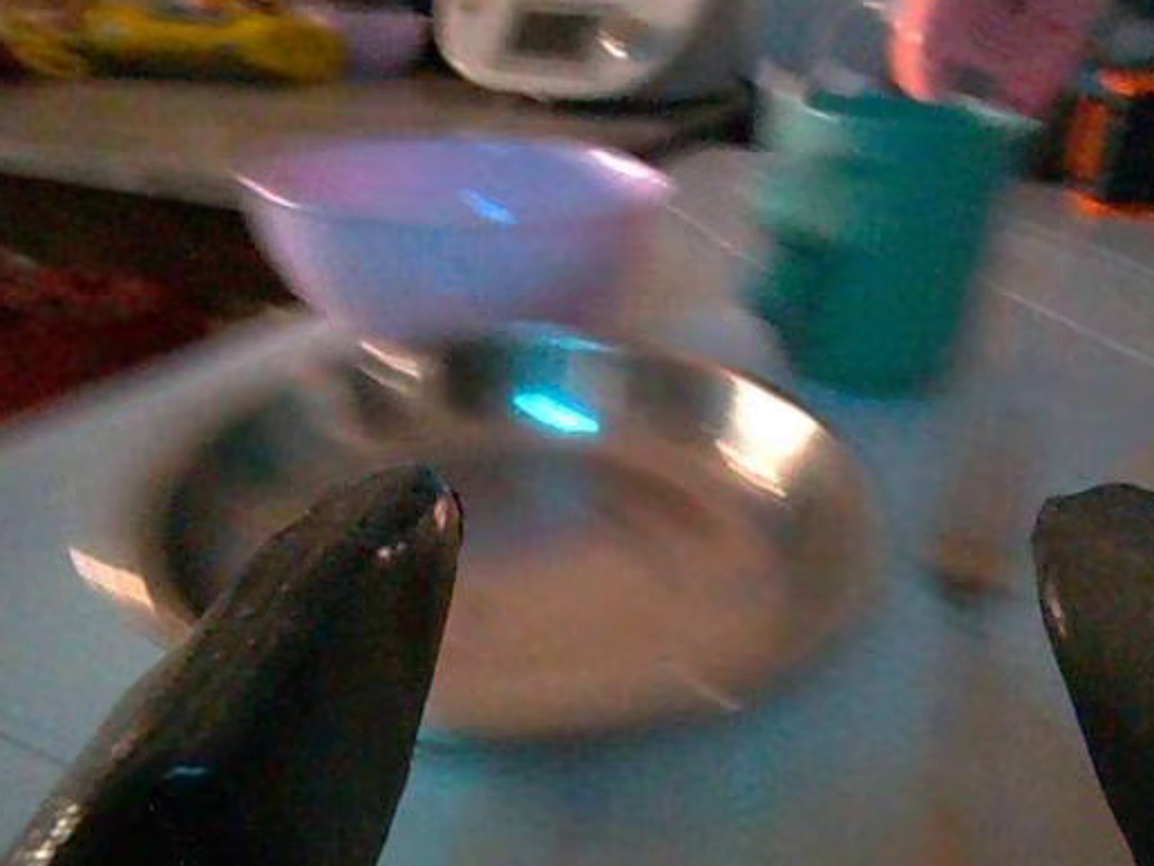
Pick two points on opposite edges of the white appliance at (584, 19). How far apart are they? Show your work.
Actual size ≈ 29.7 cm
Edge pixels: (437, 19), (745, 19)
Size in pixels = 745 - 437 = 308 px
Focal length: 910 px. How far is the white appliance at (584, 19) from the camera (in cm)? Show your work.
Depth = focal length · actual size / size in pixels = 910 · 29.7 / 308 = 87.8 cm
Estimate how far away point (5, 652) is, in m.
0.180
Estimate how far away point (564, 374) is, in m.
0.257
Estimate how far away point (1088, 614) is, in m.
0.087
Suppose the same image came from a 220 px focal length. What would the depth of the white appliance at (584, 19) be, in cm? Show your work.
Depth = focal length · actual size / size in pixels = 220 · 29.7 / 308 = 21.2 cm
